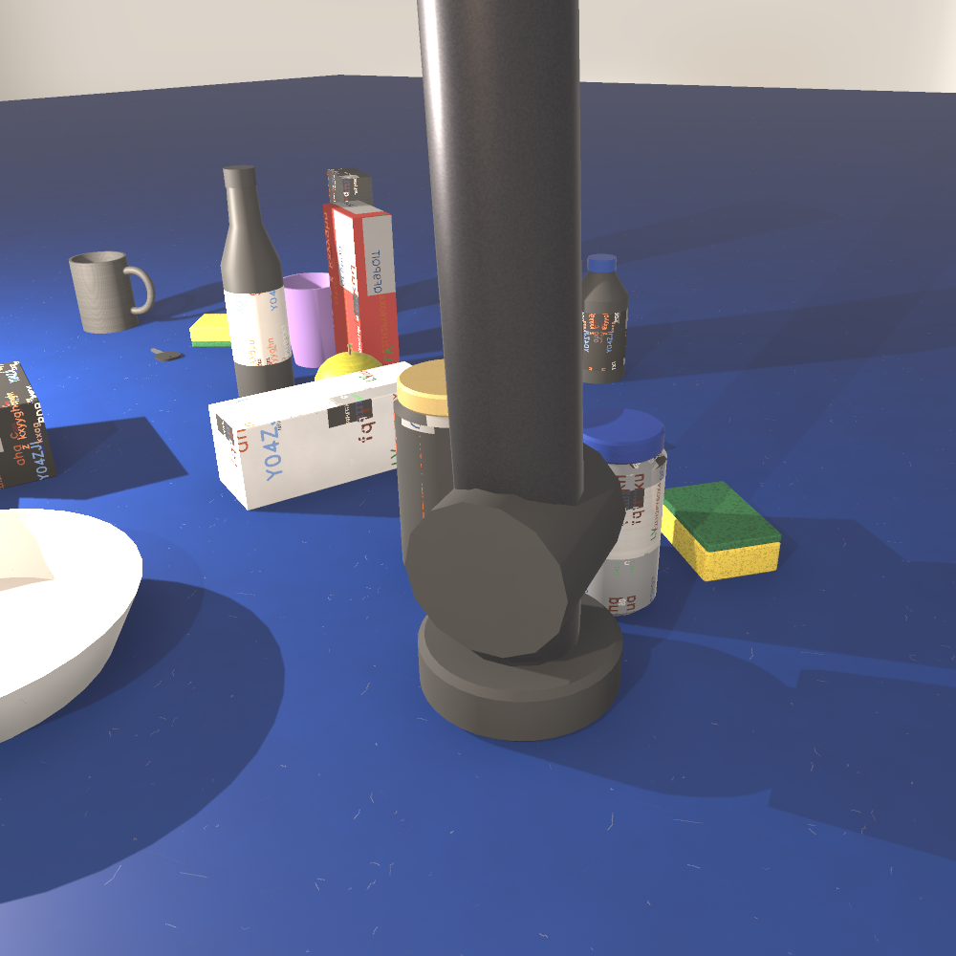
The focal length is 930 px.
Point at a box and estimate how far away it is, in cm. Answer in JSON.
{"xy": [307, 436], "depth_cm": 76.1}
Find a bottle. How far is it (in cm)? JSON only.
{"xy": [253, 292], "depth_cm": 92.0}
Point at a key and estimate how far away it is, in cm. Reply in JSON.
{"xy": [165, 355], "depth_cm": 110.4}
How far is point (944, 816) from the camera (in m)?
0.459
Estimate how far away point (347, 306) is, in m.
0.948
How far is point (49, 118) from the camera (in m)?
3.927
